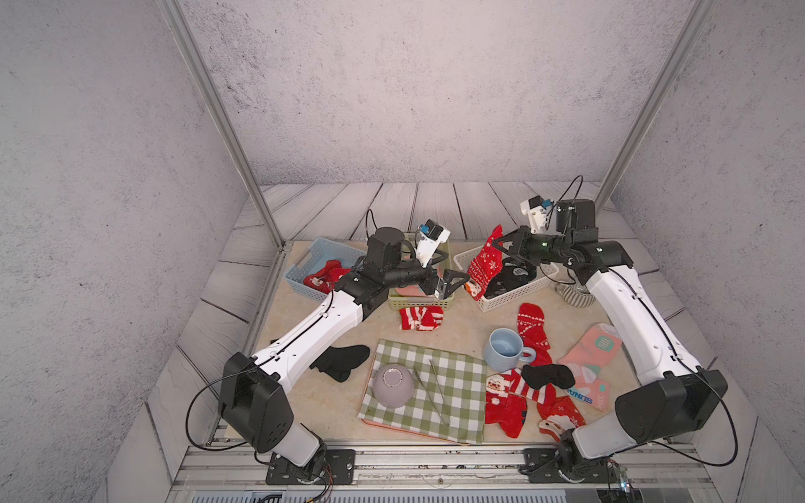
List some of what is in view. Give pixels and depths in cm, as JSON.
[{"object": "red white striped Santa sock", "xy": [537, 376], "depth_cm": 87.6}, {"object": "green white checkered cloth", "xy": [448, 398], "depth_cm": 85.0}, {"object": "black sock near mug", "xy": [562, 375], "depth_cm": 85.8}, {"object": "lilac ceramic bowl", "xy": [393, 383], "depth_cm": 81.0}, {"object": "red Santa sock front", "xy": [556, 412], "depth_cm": 80.6}]
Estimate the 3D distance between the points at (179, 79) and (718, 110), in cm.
123.3
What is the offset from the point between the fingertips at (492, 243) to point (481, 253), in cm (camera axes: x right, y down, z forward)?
-1.8, 2.3, 3.6
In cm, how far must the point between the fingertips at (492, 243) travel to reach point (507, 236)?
4.8
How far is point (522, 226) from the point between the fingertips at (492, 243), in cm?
10.7
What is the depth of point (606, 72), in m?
0.828
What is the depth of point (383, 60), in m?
0.807
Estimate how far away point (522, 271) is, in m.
1.072
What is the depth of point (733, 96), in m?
0.670
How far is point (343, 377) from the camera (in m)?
0.877
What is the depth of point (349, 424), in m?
0.816
